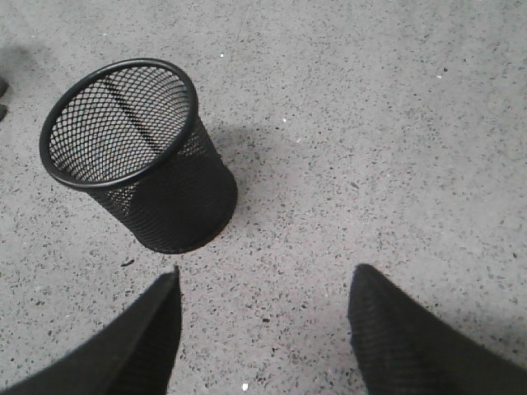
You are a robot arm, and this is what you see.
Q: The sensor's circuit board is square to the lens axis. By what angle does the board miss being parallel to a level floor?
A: around 33 degrees
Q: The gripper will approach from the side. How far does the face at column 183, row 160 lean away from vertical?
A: around 8 degrees
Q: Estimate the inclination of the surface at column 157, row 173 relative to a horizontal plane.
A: around 82 degrees
